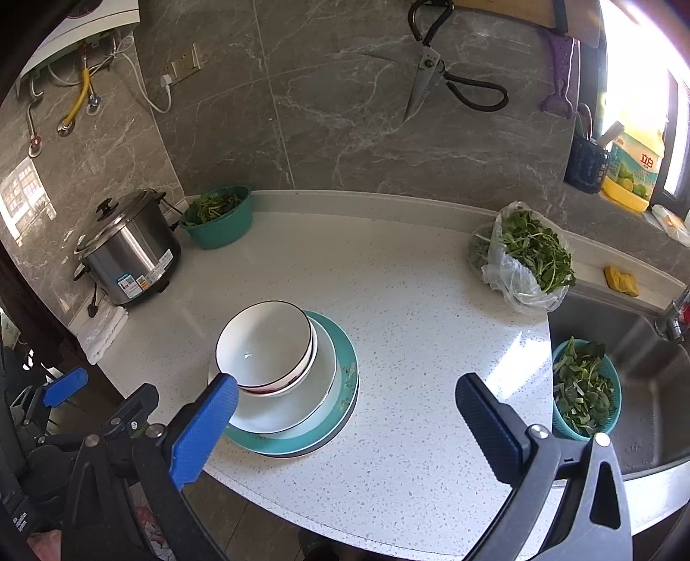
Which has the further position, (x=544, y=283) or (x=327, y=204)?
(x=327, y=204)

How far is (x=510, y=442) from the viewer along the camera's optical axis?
62mm

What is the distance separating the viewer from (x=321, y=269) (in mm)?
464

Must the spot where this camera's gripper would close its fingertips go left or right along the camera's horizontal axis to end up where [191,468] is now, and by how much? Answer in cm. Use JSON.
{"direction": "left", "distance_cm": 5.2}

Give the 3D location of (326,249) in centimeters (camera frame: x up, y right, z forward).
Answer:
(9.4, -3.8, 50.1)

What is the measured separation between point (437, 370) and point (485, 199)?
13.28 inches

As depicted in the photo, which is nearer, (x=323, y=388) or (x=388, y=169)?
(x=323, y=388)

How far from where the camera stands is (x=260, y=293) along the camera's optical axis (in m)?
0.45

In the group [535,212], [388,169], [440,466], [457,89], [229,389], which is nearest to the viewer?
[229,389]

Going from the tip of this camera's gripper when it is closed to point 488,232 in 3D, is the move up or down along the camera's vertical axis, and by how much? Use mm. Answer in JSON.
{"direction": "up", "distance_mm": 148}

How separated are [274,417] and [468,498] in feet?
0.77

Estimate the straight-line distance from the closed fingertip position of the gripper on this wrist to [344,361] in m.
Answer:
0.18

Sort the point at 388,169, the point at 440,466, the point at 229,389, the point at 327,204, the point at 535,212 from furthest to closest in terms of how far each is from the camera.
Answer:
the point at 327,204 > the point at 388,169 > the point at 535,212 > the point at 440,466 > the point at 229,389

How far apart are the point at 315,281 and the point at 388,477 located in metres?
0.32

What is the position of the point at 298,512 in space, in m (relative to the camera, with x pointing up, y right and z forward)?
(-0.237, -0.053, 0.220)

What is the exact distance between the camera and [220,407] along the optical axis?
0.09 meters

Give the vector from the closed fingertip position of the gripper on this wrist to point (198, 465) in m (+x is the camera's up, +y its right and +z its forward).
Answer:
(-0.022, -0.053, -0.061)

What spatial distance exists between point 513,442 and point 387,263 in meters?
0.41

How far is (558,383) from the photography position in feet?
1.32

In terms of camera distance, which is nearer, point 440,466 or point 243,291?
point 440,466

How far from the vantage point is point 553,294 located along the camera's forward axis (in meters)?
0.32

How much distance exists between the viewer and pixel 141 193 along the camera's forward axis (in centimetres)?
40.5

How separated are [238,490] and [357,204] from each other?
54.3cm

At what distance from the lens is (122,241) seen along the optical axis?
0.36 meters

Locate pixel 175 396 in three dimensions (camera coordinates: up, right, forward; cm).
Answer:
(-15.1, -26.4, 32.6)

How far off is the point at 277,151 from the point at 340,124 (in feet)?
0.54

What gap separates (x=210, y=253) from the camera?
549 millimetres
